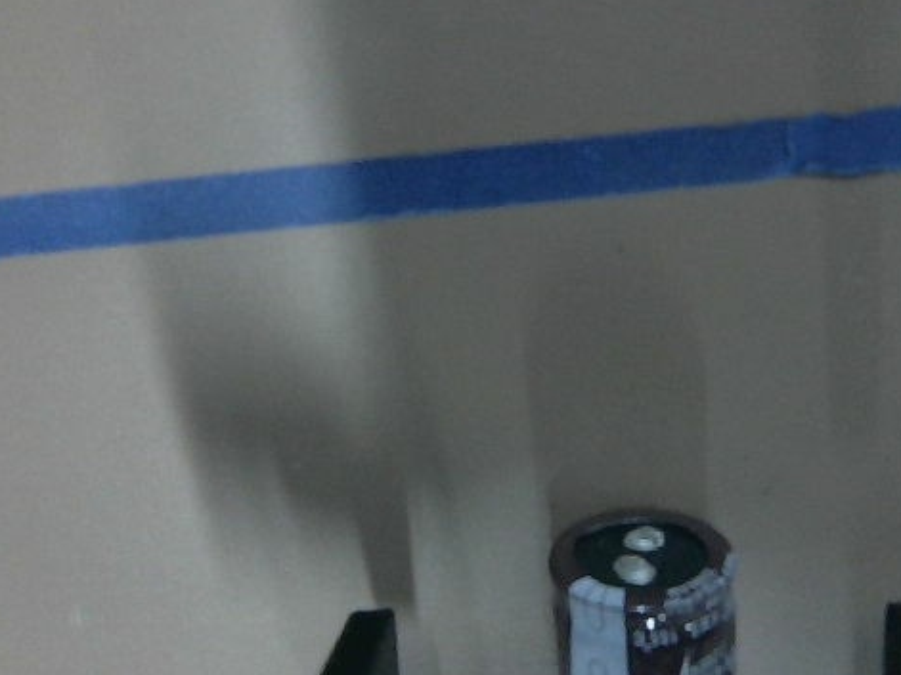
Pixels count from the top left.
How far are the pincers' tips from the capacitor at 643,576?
0.027 metres.

